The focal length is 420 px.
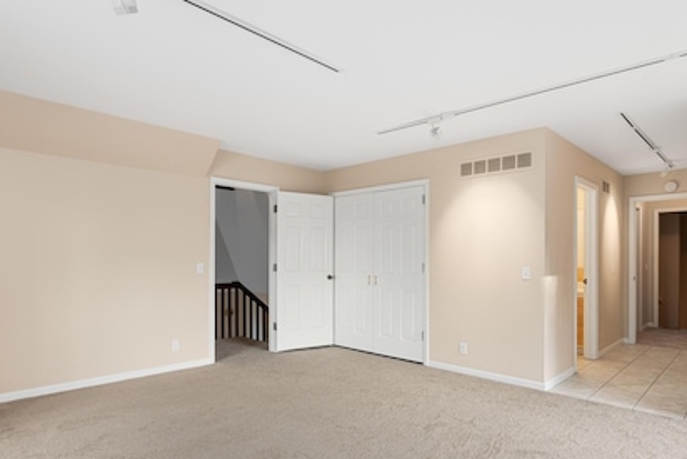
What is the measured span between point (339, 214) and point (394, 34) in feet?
12.3

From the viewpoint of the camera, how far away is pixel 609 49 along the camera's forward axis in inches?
108

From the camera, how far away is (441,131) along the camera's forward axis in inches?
176

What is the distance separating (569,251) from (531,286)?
2.83 feet

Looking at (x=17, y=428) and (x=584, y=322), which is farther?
(x=584, y=322)

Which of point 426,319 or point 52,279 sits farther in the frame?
point 426,319

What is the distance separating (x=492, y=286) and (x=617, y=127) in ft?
6.52

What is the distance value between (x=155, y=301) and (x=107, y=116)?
2.00 m

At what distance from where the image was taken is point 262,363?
17.0 feet

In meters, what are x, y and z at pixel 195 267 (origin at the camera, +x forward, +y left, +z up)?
(5.13, 1.78, -0.49)

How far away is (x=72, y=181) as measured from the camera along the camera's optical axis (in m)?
4.34

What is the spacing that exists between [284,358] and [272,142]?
8.90 feet

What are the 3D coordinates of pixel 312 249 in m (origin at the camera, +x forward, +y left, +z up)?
(6.10, 0.43, -0.32)

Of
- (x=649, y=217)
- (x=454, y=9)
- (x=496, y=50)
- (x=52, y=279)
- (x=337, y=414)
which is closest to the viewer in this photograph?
(x=454, y=9)

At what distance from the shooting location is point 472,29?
8.40ft

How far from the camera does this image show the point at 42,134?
3.99 meters

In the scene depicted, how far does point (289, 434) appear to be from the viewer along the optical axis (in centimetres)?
300

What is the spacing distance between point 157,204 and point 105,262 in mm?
845

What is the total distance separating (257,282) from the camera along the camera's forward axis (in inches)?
308

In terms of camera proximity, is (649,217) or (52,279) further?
(649,217)

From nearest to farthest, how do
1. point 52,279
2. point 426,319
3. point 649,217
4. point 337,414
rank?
point 337,414 < point 52,279 < point 426,319 < point 649,217

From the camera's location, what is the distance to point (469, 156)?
15.8 feet

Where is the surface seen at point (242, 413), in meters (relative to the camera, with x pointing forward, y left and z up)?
(3.46, 0.85, -1.56)
